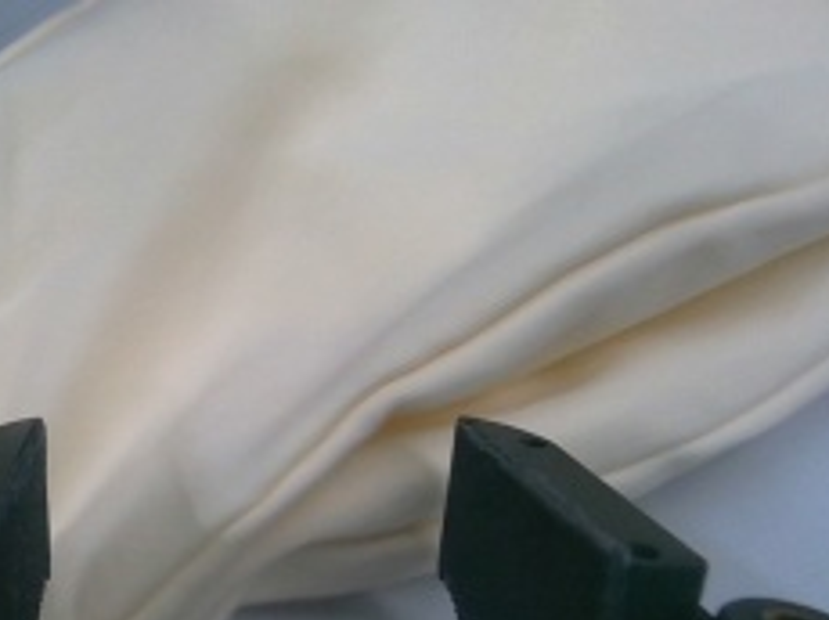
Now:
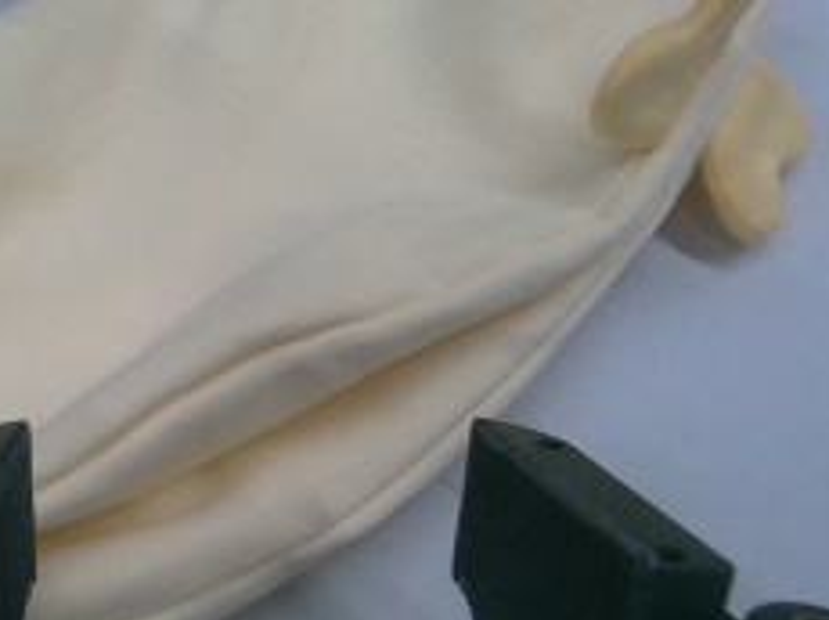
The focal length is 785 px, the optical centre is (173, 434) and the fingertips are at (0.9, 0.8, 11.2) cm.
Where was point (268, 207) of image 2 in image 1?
[600, 89]
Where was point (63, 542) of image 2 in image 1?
[414, 428]
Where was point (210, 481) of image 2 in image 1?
[564, 379]
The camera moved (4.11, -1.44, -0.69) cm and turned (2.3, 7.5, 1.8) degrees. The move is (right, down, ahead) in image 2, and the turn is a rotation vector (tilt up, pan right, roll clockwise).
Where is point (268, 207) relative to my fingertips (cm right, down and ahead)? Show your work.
Match in image 1: (600, 89)
Lens distortion: small
Without the rotation = (600, 89) rotated by (-2.3, -7.5, -1.8) degrees = (460, 134)
Parallax in x = 460 − 268 = 192 px
Pixels from centre = 460 − 173 = 287 px
Depth = (focal length × move right − pixels from centre × move ahead) ÷ parallax = (785 × 4.11 − 287 × (-0.69)) ÷ 192 = (3226.35 − (-198.03)) ÷ 192 = 3424.38 ÷ 192 = 17.8 cm
Right of the camera = (x − centre x) × depth ÷ focal length = (268 − 173) × 17.8 ÷ 785 = 2.2 cm
Down from the camera = (y − centre y) × depth ÷ focal length = (207 − 434) × 17.8 ÷ 785 = -5.1 cm
From the fingertips = (right, down, depth) − fingertips = (2.2, -5.1, 17.8) − (0.9, 0.8, 11.2) = (1.3, -5.9, 6.6) cm
Between the fingers? no
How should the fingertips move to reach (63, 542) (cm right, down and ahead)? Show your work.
Match in image 1: (414, 428)
Lens distortion: small
Without the rotation = (414, 428) rotated by (-2.3, -7.5, -1.8) degrees = (306, 454)
Parallax in x = 306 − 63 = 243 px
Pixels from centre = 306 − 173 = 133 px
Depth = (focal length × move right − pixels from centre × move ahead) ÷ parallax = (785 × 4.11 − 133 × (-0.69)) ÷ 243 = (3226.35 − (-91.77)) ÷ 243 = 3318.12 ÷ 243 = 13.7 cm
Right of the camera = (x − centre x) × depth ÷ focal length = (63 − 173) × 13.7 ÷ 785 = -1.9 cm
Down from the camera = (y − centre y) × depth ÷ focal length = (542 − 434) × 13.7 ÷ 785 = 1.9 cm
From the fingertips = (right, down, depth) − fingertips = (-1.9, 1.9, 13.7) − (0.9, 0.8, 11.2) = (-2.8, 1.1, 2.5) cm
Between the fingers? no
